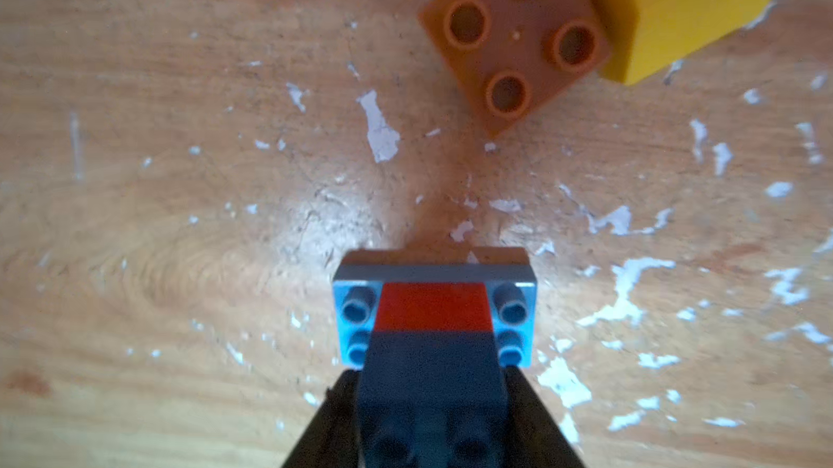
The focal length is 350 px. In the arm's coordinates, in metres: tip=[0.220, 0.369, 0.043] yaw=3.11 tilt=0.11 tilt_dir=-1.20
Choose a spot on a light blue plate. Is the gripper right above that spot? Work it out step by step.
Light blue plate: pixel (354, 314)
Spot straight below the gripper: (431, 386)
Error right in the image: about -0.024 m
Error up in the image: about 0.008 m
Image right, in the arm's axes = (cos(yaw), sin(yaw)) = (cos(3.11), sin(3.11)) = (-1.000, 0.032)
Image up, in the arm's axes = (-sin(yaw), cos(yaw)) = (-0.032, -1.000)
Move = error right * image right + error up * image up = -0.024 * (-1.000, 0.032) + 0.008 * (-0.032, -1.000) = (0.024, -0.009) m
Goal = tip + move = (0.220, 0.369) + (0.024, -0.009) = (0.244, 0.360) m
Length of the move = sqrt(0.024^2 + (-0.009)^2) = 0.026 m
Lined up (within 0.02 m)? 0.026 >= 0.02, so no
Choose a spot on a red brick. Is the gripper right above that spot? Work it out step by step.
Red brick: pixel (433, 308)
Spot straight below the gripper: (431, 386)
Error right in the image: about -0.001 m
Error up in the image: about 0.017 m
Image right, in the arm's axes = (cos(yaw), sin(yaw)) = (cos(3.11), sin(3.11)) = (-1.000, 0.032)
Image up, in the arm's axes = (-sin(yaw), cos(yaw)) = (-0.032, -1.000)
Move = error right * image right + error up * image up = -0.001 * (-1.000, 0.032) + 0.017 * (-0.032, -1.000) = (0.000, -0.017) m
Goal = tip + move = (0.220, 0.369) + (0.000, -0.017) = (0.220, 0.352) m
Length of the move = sqrt(0.000^2 + (-0.017)^2) = 0.017 m
Lined up (within 0.02 m)? 0.017 < 0.02, so yes
